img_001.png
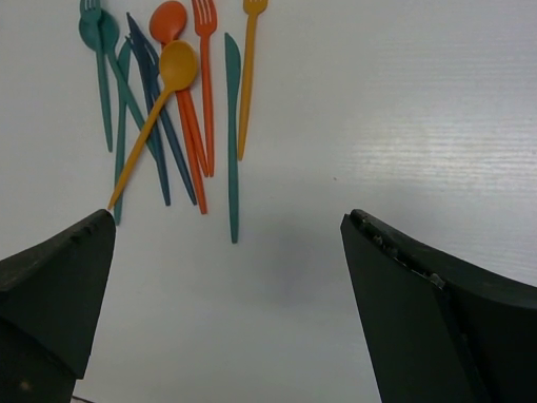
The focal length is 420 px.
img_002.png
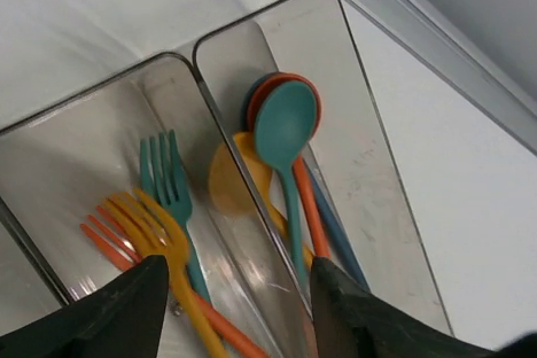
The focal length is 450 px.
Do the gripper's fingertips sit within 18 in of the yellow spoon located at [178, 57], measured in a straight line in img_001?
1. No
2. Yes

2

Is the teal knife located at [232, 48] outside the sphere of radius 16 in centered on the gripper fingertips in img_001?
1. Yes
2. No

2

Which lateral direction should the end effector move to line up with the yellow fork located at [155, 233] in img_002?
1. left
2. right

1

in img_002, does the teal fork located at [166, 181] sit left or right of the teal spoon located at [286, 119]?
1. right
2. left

2

